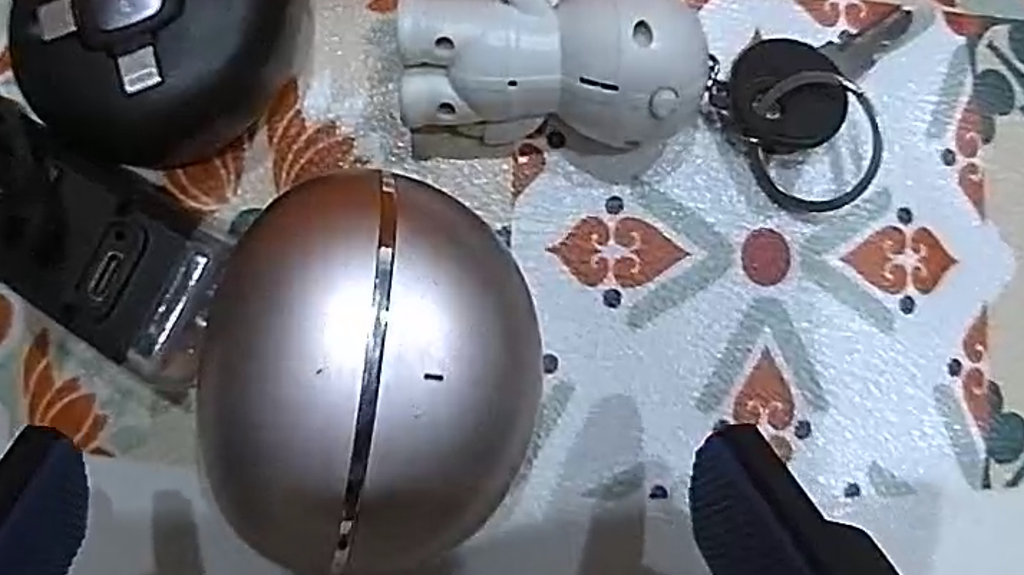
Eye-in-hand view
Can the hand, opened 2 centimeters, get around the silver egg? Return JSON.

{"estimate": false}

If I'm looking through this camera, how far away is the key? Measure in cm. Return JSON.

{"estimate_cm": 14.2}

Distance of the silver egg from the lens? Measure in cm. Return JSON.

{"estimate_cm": 12.2}

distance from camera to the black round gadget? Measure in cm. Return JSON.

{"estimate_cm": 14.0}

